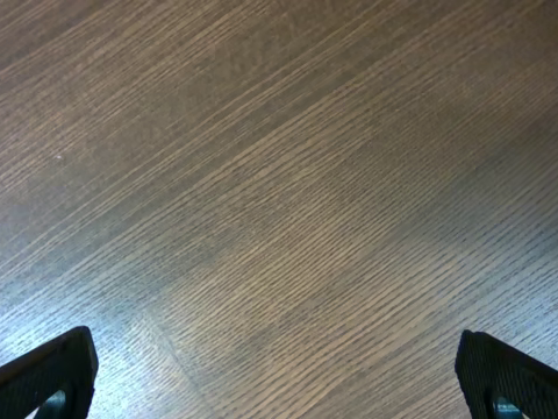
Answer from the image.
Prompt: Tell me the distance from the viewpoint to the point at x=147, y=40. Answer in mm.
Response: I'd estimate 228 millimeters.

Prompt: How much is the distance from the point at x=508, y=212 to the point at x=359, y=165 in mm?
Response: About 89 millimeters, straight-line.

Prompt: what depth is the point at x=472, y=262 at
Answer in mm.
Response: It's roughly 212 millimeters from the lens.

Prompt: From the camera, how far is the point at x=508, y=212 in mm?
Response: 212 millimeters from the camera.

